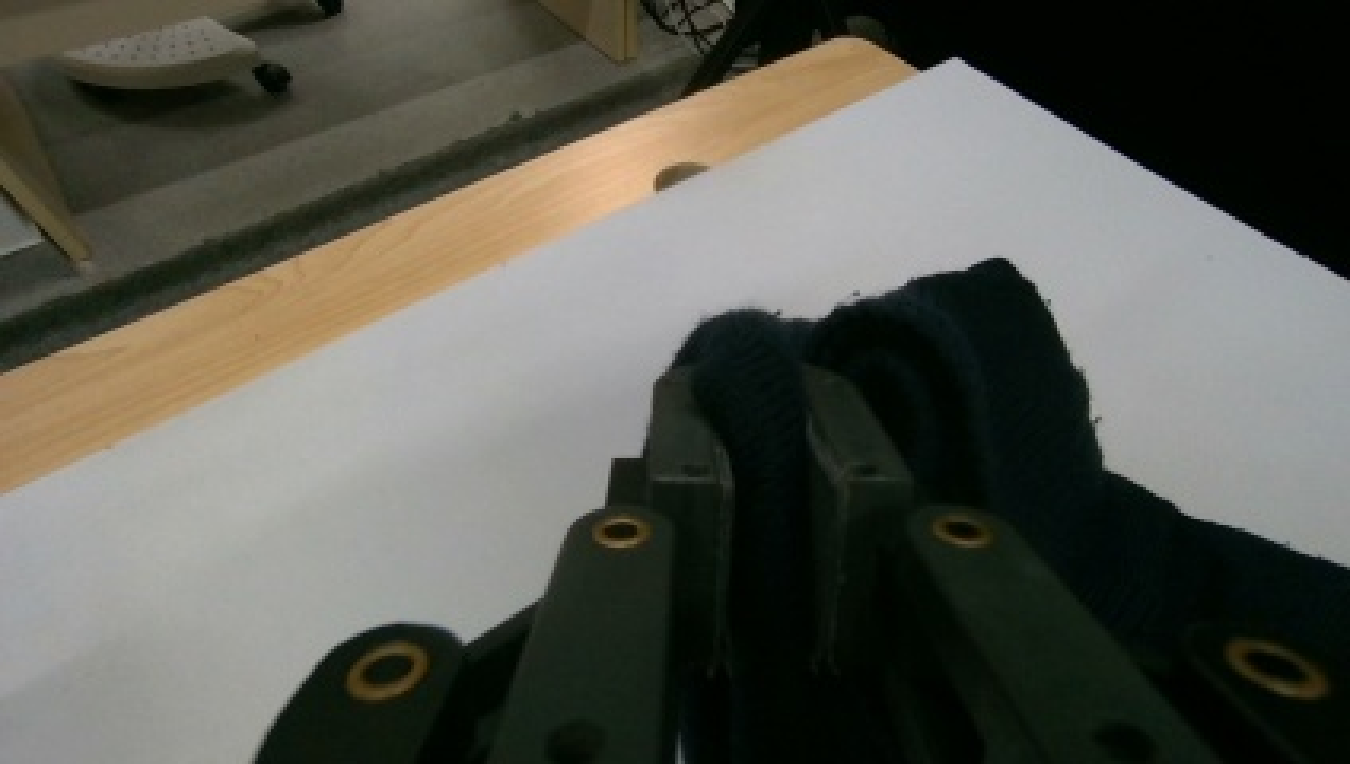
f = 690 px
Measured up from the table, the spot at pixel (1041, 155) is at 0.0 centimetres.
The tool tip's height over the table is 18.2 centimetres.
